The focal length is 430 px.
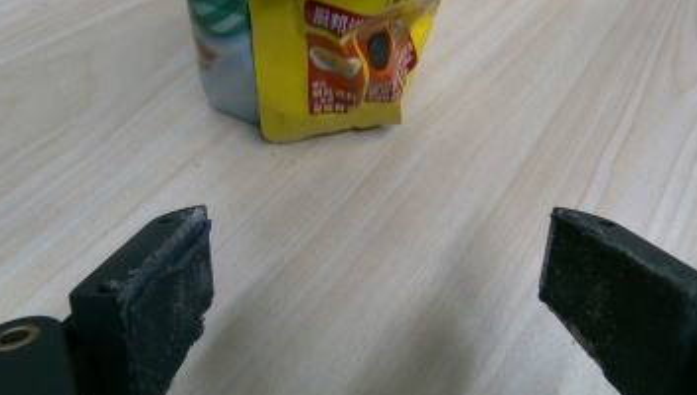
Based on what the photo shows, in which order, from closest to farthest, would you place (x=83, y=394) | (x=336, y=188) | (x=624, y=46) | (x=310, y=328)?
(x=83, y=394) → (x=310, y=328) → (x=336, y=188) → (x=624, y=46)

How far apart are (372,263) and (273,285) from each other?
1.13 inches

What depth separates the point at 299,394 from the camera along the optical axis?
0.343ft

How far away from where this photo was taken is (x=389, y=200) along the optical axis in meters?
0.136

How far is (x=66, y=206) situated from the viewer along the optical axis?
0.400 feet

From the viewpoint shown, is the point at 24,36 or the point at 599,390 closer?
the point at 599,390

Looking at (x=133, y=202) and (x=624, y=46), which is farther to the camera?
(x=624, y=46)

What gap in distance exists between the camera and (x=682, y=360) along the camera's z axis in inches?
2.48

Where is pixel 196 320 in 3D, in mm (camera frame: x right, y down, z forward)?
(-30, 25, 85)

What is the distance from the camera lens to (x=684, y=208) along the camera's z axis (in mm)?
148

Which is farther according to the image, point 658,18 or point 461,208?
point 658,18

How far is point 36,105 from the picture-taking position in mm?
138

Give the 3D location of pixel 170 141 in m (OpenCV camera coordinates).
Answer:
(-0.057, -0.018, 0.137)

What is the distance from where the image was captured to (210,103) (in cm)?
14.2

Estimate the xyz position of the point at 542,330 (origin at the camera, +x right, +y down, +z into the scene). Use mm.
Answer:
(54, 37, 120)

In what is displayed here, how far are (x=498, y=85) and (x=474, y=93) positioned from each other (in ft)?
0.038

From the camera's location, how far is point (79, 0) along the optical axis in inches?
6.50

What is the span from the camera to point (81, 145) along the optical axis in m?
0.133

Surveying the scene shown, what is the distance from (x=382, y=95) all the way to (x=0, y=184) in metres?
0.116

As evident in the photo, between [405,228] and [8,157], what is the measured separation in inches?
4.84

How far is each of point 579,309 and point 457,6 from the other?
14.9 centimetres

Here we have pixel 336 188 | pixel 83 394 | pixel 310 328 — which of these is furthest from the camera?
pixel 336 188

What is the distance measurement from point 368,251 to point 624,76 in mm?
138
